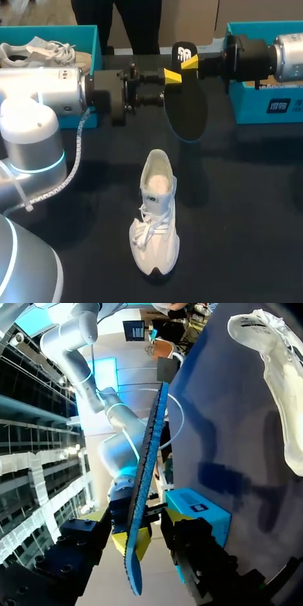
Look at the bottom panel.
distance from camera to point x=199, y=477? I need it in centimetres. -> 56.9 centimetres, roughly.
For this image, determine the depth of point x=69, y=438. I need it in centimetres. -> Roughly 565.8 centimetres from the viewpoint.
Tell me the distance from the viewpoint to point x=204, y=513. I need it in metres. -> Point x=204, y=513 sits about 0.381 metres away.
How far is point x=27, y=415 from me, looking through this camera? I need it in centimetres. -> Roughly 295.4 centimetres.
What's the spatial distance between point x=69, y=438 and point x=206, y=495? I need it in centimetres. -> I get 673.2 centimetres.
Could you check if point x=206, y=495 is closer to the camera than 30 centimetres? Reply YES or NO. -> NO.
